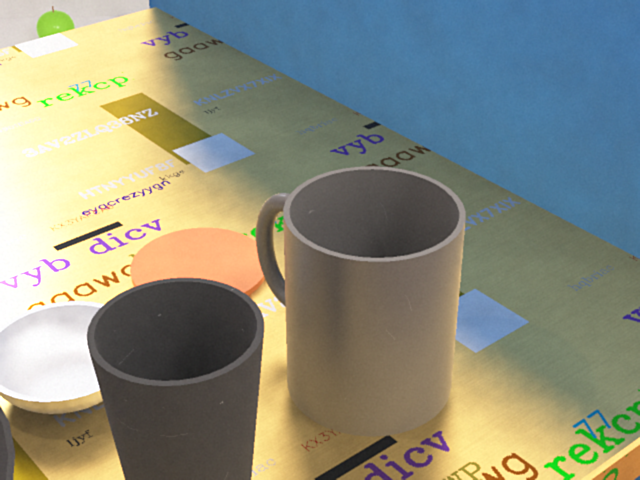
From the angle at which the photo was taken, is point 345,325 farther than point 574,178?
No

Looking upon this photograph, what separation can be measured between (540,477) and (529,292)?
155mm

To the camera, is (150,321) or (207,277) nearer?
(150,321)

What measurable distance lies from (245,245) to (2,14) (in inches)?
56.53

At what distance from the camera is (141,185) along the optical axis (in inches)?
30.06

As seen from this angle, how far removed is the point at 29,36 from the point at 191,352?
60.29 inches

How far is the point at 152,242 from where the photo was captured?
0.69 metres

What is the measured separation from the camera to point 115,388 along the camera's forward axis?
425mm

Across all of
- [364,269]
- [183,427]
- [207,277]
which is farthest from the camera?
[207,277]

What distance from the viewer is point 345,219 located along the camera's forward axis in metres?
0.58

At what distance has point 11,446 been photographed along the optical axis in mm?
481

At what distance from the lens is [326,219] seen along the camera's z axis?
0.57m

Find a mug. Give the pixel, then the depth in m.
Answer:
[365, 308], 0.507 m

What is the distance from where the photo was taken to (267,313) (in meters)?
0.64

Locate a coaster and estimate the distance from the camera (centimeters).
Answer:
[200,258], 67.9 centimeters

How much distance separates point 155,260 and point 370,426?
0.656 feet

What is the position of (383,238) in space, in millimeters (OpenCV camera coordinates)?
(34, -1, 587)

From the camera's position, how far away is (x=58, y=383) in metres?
0.58

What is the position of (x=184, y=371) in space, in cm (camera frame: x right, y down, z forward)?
(-6.1, 6.0, 49.3)
